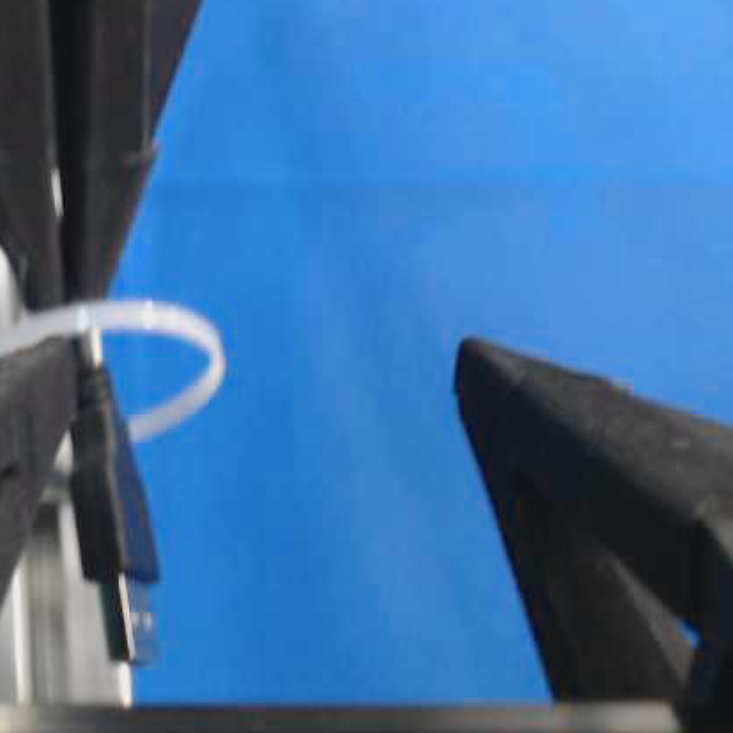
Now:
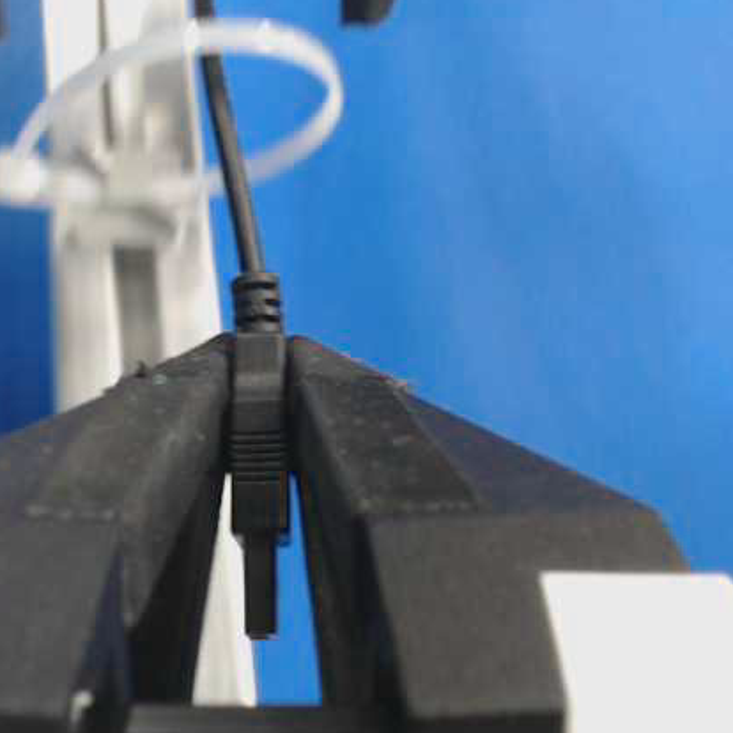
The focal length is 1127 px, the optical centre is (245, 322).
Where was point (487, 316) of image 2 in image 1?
[390, 542]
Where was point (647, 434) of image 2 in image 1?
hidden
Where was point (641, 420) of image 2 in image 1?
hidden
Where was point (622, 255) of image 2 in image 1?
hidden
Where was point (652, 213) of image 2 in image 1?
hidden
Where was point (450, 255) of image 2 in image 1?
[352, 485]
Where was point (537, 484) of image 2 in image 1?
on the gripper
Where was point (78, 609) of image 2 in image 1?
on the gripper
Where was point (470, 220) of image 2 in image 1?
[370, 448]
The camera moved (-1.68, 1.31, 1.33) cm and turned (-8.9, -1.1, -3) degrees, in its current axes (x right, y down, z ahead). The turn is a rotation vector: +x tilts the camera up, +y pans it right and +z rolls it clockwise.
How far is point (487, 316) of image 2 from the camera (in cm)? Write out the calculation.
Same point in image 1: (390, 542)
Lens distortion: small
Corrected for the turn = (390, 542) rotated by (8.9, 1.1, 3) degrees = (402, 372)
Shift in x = 402 - 487 = -85 px
Pixels from centre = 402 - 245 = 157 px
Depth = (focal length * move right - pixels from centre * move ahead) / shift = (1127 * (-1.68) - 157 * 1.33) / (-85) = (-1893.36 - 208.81) / (-85) = -2102.17 / (-85) = 24.7 cm
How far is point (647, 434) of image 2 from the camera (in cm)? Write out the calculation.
Same point in image 1: hidden, so can't triangulate
Depth ~ 23.7 cm
